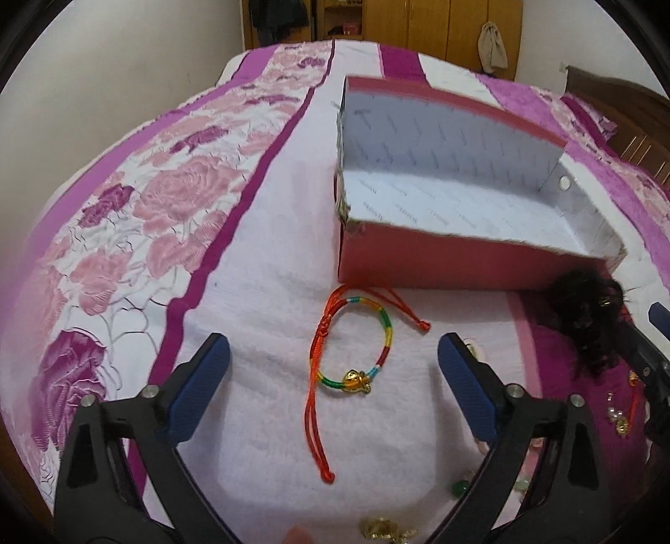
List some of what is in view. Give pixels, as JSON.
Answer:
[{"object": "rainbow bracelet", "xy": [356, 335]}]

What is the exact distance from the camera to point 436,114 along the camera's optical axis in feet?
0.656

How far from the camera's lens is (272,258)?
0.159 m

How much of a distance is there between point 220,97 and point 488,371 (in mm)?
736

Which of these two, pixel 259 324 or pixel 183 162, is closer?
pixel 259 324

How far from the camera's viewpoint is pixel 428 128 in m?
0.214

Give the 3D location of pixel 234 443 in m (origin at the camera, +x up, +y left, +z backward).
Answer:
(-0.079, 0.043, -0.089)

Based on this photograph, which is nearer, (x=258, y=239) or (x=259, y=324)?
(x=259, y=324)

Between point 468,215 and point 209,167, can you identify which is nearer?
point 468,215

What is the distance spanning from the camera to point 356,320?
0.132 m

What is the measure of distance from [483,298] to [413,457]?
10.3 cm

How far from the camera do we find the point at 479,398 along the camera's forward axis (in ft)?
0.220

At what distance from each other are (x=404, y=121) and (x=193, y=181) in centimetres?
21.4

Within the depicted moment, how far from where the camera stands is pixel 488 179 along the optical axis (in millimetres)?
245

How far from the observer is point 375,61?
2.585ft

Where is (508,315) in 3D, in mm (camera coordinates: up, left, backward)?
(-31, -112, -132)

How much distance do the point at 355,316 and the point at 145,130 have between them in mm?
597

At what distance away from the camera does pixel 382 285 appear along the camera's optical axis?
14.3 centimetres
